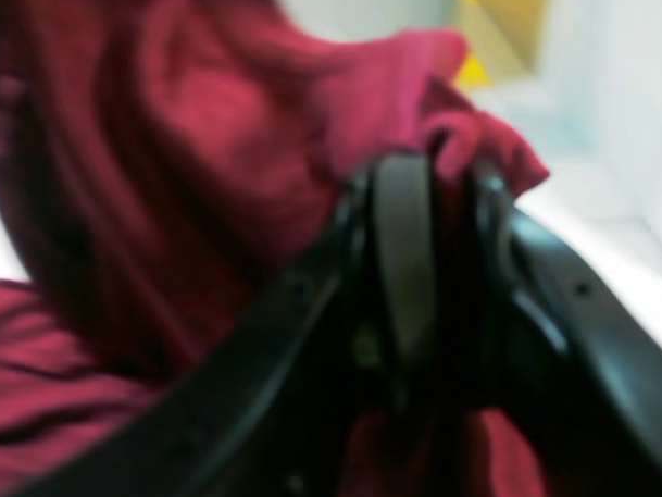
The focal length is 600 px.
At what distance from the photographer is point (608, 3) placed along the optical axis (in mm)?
487

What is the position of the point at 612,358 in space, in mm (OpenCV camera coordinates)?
(33, 13, 65)

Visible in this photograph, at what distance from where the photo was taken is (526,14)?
644 millimetres

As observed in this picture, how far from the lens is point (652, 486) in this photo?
5.1 cm

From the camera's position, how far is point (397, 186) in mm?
103

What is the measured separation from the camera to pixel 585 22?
53.0 cm

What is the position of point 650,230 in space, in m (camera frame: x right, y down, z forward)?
(0.283, -0.016, 0.487)

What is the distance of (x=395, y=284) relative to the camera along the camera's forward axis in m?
0.10

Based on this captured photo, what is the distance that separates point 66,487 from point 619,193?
562 millimetres

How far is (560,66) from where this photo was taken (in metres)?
0.59

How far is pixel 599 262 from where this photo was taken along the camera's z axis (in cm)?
46.9

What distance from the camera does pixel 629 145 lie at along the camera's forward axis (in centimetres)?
49.4

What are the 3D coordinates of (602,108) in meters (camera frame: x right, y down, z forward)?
(0.258, -0.134, 0.529)
